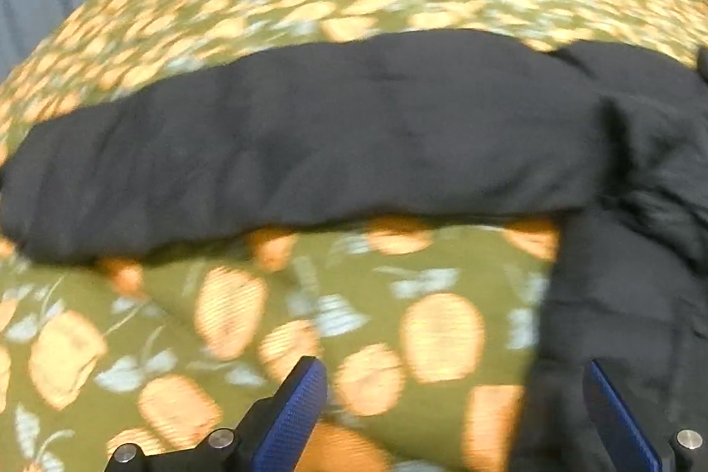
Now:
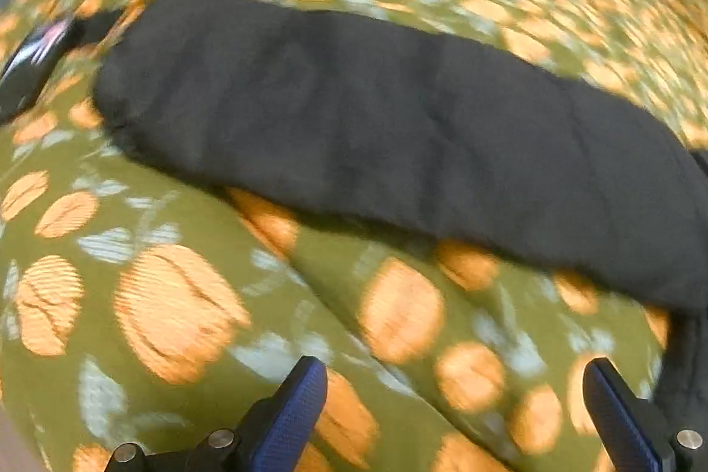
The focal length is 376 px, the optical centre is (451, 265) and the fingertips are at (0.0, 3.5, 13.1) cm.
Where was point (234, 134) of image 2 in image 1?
[86, 217]
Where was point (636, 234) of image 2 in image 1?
[460, 152]
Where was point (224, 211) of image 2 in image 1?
[94, 278]
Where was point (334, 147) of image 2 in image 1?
[150, 196]
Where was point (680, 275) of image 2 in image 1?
[538, 176]
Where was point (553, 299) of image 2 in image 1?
[365, 251]
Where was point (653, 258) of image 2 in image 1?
[489, 169]
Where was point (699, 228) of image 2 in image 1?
[561, 121]
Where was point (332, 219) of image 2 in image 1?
[163, 253]
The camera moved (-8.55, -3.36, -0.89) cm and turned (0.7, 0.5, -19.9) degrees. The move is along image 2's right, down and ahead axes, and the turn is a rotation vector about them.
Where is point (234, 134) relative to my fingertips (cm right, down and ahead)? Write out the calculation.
In image 1: (86, 217)
Lens distortion: too large to triangulate
Depth ≈ 13.9 cm
Right of the camera ≈ -9.6 cm
Down from the camera ≈ -5.8 cm
Offset = (right, down, depth) − fingertips = (-9.6, -5.8, 13.9) − (0.0, 3.5, 13.1) = (-9.6, -9.3, 0.8) cm
If I closed now, would that point be between the fingertips? no
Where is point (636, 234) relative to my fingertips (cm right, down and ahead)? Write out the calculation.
In image 1: (460, 152)
Lens distortion: too large to triangulate
Depth ≈ 19.4 cm
Right of the camera ≈ 10.5 cm
Down from the camera ≈ -1.8 cm
Offset = (right, down, depth) − fingertips = (10.5, -1.8, 19.4) − (0.0, 3.5, 13.1) = (10.5, -5.3, 6.3) cm
If I closed now, would that point be between the fingertips? no
